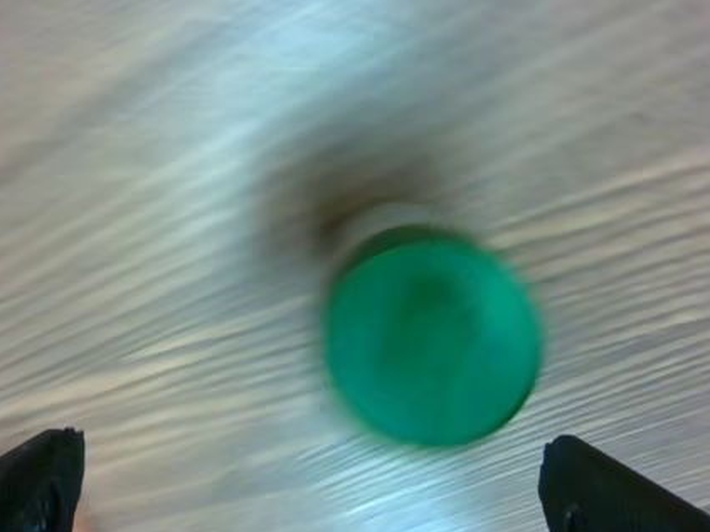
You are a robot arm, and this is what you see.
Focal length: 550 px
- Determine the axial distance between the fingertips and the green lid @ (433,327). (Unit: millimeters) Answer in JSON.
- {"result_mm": 57}
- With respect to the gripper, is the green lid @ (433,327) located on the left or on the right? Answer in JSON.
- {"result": "right"}
